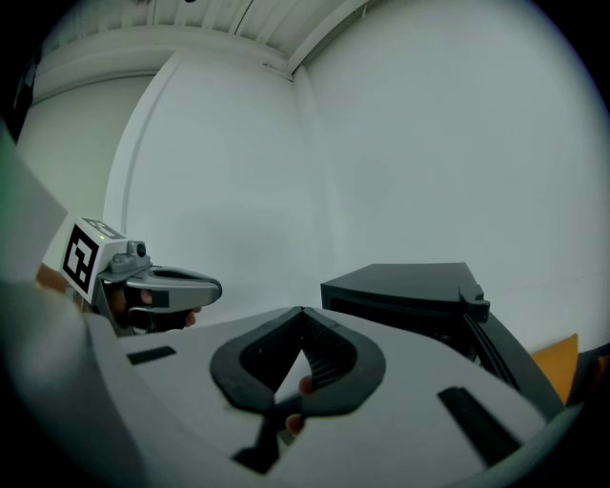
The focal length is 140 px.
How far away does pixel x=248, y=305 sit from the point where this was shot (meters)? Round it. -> Pixel x=248, y=305 sits about 0.60 m away.
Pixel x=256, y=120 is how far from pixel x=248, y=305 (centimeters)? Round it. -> About 101 cm, straight-line.
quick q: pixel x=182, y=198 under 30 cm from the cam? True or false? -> False.
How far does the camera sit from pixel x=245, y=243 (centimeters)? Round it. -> It's roughly 62 cm from the lens.
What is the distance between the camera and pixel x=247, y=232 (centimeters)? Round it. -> 63 cm.
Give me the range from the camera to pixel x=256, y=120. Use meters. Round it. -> Around 0.69 m.
